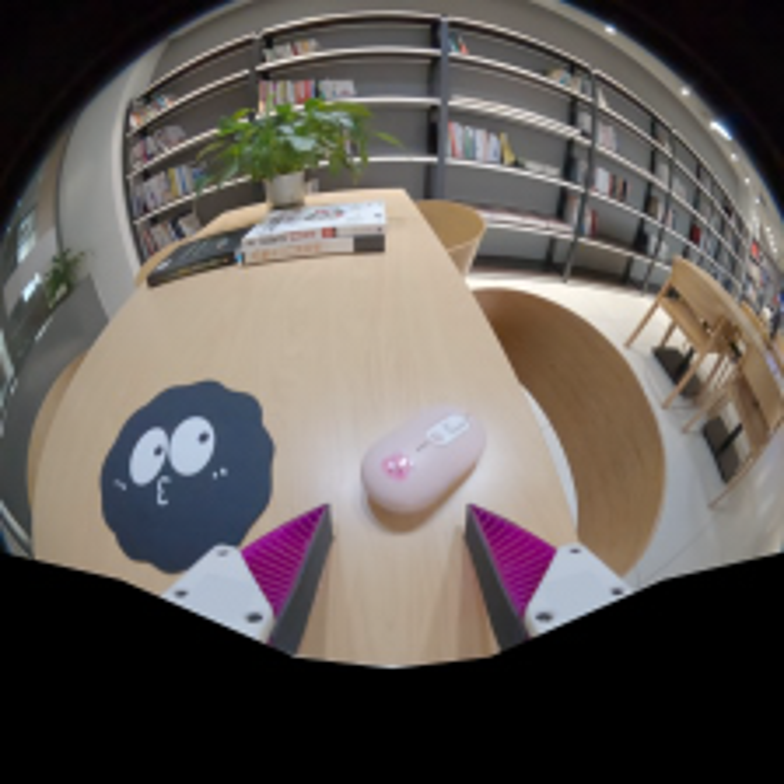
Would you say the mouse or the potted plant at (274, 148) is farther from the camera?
the potted plant
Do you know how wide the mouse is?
approximately 53 millimetres
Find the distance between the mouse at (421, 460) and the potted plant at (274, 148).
approximately 658 millimetres
